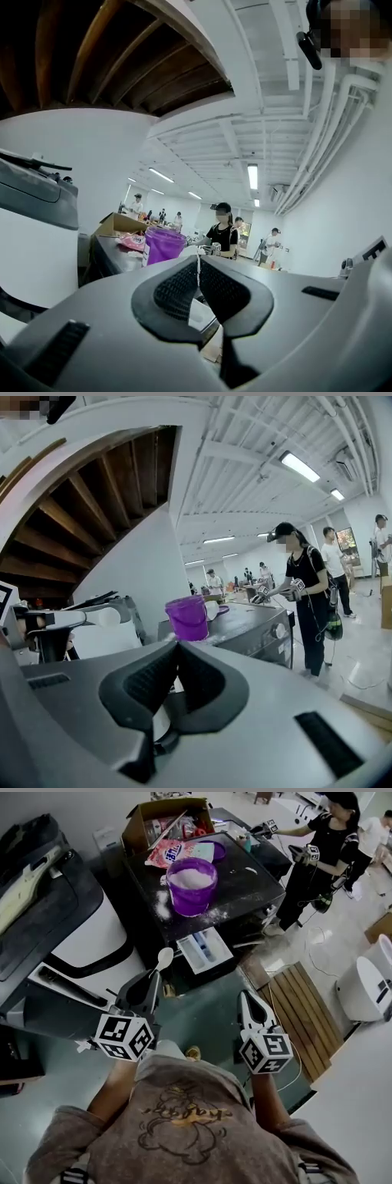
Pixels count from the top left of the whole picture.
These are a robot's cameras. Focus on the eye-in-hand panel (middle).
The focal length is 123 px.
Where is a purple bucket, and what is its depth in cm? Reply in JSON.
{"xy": [186, 617], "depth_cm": 43.9}
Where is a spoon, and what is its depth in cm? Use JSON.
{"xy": [102, 617], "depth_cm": 22.4}
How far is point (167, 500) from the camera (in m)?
1.854
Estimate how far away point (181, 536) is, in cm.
361.7
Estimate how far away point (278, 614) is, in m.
0.449
